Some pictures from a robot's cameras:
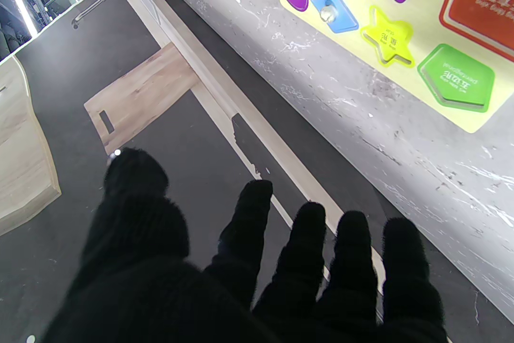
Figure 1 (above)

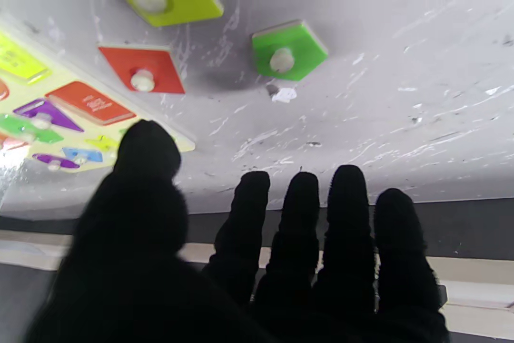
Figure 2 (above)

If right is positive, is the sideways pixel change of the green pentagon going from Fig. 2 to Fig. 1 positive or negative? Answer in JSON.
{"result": "positive"}

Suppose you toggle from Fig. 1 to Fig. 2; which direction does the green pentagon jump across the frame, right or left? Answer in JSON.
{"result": "left"}

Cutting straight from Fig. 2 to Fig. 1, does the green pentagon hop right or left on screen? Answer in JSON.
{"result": "right"}

